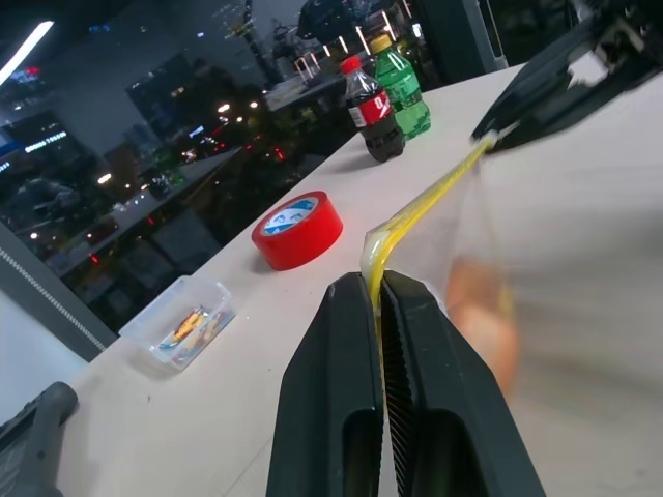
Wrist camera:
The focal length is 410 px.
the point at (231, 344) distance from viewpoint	16.5 inches
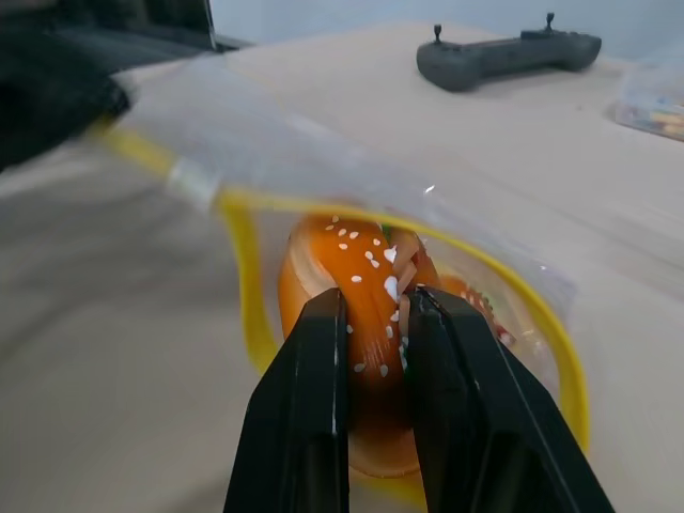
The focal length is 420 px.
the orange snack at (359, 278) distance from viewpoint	3.6 inches
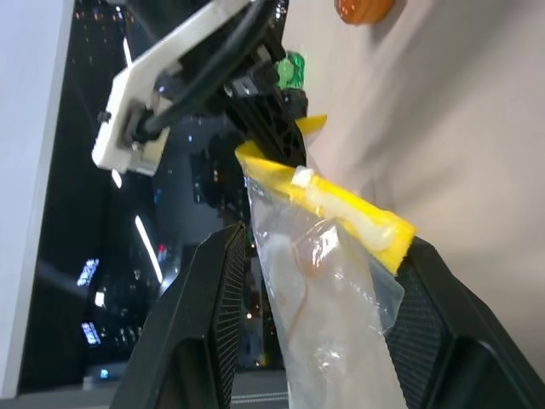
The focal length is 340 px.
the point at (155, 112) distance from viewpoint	6.1 inches
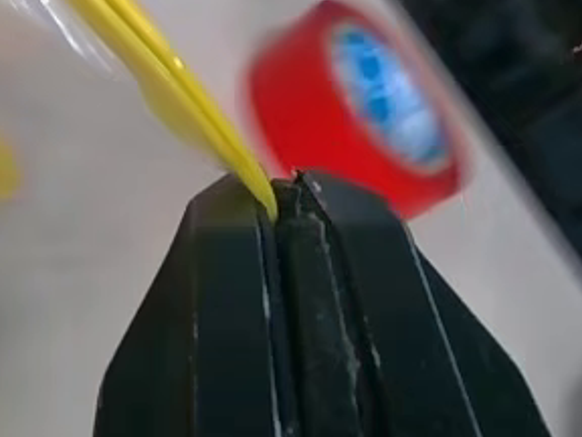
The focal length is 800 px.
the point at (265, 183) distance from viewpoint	3.4 inches
